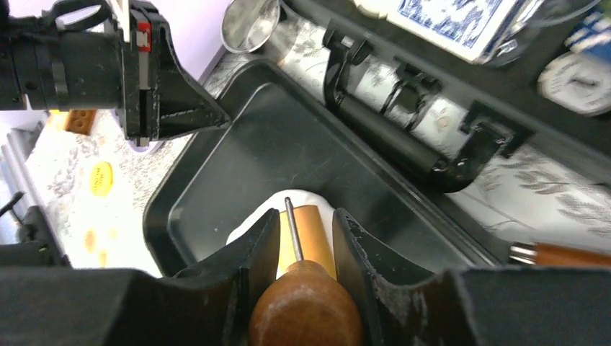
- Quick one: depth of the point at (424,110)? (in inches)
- I'd estimate 9.5 inches.
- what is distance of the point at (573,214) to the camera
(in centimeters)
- The depth is 19.2 centimeters.
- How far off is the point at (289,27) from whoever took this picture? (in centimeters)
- Maybe 31.2 centimeters.
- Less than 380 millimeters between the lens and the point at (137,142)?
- Yes
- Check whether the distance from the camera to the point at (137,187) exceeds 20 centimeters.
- Yes
